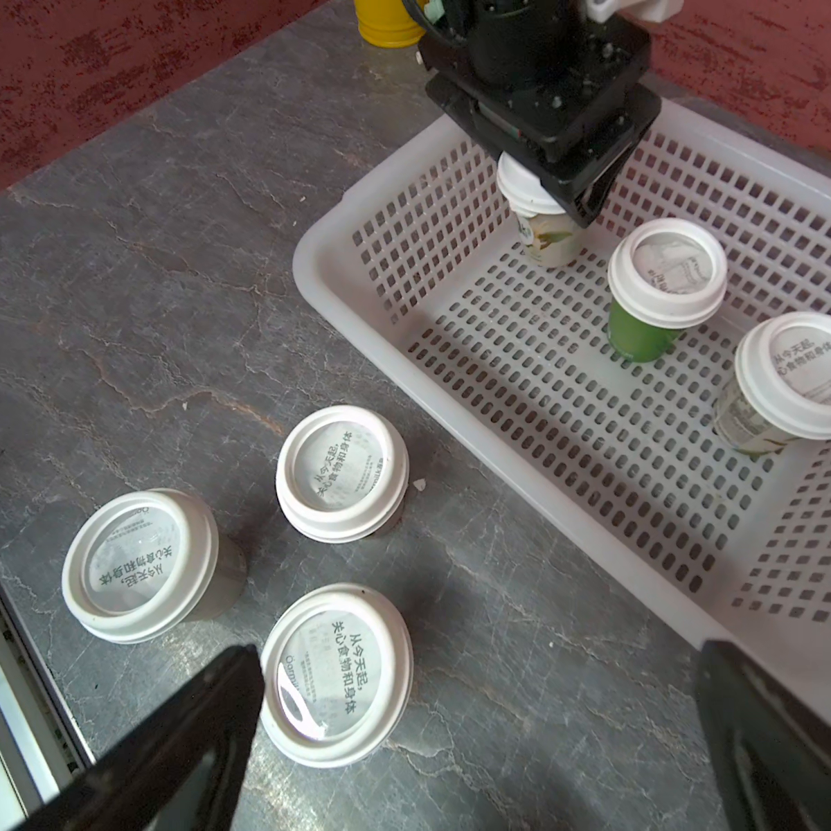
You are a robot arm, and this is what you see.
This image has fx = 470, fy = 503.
Looking at the image, the white perforated basket seen at column 800, row 555 is positioned relative to the yogurt cup seen at column 805, row 385 in this vertical direction: down.
For the white perforated basket seen at column 800, row 555 to be centred across the width of the image, it must move to the left.
Horizontally, the yogurt cup seen at column 805, row 385 falls on this side of the gripper in the photo: right
